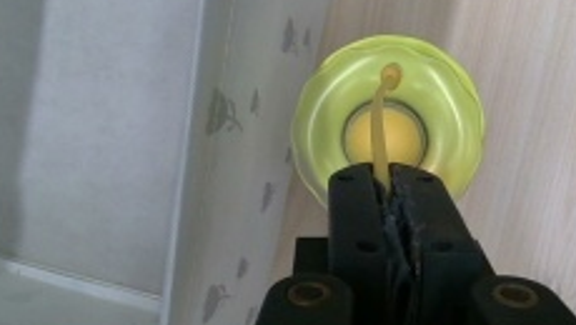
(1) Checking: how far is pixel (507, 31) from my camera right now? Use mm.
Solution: I'd say 350 mm.
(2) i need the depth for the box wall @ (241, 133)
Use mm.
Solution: Estimated at 249 mm.
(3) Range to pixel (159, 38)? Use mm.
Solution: About 403 mm.
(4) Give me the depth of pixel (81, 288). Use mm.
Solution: Looks like 431 mm.
